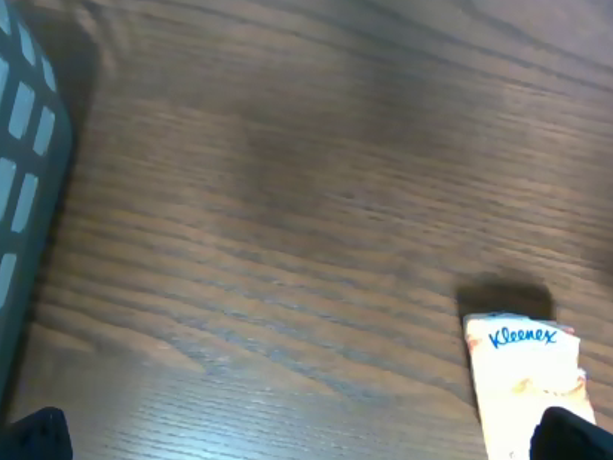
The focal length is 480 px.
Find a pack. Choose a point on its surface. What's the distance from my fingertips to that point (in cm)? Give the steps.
Where the fingertips would meet: at (295, 434), depth ≈ 9.5 cm
Pack: at (521, 385), depth ≈ 22.6 cm
Ahead = object depth − fingertip depth = 22.6 − 9.5 = 13.1 cm
Right of the fingertips ≈ 10.5 cm
Down from the fingertips ≈ 2.3 cm
Total distance = √(ahead² + right² + down²) = √(13.1² + 10.5² + 2.3²) = 16.9 cm
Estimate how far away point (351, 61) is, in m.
0.275
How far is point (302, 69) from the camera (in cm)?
27.4
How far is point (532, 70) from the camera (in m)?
0.276
